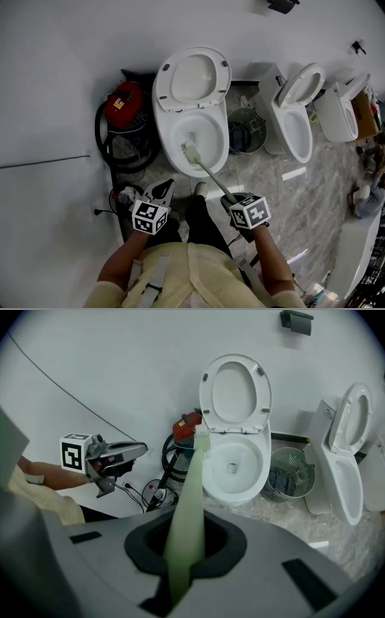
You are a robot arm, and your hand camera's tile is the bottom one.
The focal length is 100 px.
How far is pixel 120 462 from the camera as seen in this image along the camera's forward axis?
186mm

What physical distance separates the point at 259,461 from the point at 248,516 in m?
0.453

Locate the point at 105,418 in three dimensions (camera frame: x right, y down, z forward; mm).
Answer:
(-549, -287, 450)

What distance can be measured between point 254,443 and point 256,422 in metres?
0.112

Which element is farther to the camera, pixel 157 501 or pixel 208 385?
pixel 157 501

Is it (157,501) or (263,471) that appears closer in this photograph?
(263,471)

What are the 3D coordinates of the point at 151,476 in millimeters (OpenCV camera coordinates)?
(-381, 119, 857)

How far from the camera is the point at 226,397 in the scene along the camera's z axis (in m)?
0.441

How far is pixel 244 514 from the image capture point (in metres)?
0.662

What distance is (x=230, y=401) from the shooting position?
0.450 m

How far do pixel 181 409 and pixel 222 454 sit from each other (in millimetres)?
686

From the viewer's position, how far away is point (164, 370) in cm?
64.4

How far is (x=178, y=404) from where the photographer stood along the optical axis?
0.921 meters

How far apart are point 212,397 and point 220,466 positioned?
436mm

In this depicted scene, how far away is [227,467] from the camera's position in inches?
28.52

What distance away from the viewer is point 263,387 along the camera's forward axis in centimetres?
31.9

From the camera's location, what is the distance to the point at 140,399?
2.090ft

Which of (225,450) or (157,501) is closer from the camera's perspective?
(225,450)

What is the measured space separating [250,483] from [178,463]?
32.10 inches

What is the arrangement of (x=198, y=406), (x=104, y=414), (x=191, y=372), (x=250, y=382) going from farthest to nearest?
(x=198, y=406), (x=191, y=372), (x=104, y=414), (x=250, y=382)

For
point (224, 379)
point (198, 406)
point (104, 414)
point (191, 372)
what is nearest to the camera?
point (224, 379)

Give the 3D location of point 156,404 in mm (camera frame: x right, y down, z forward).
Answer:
(-339, -561, 792)

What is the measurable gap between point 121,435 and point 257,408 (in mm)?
851
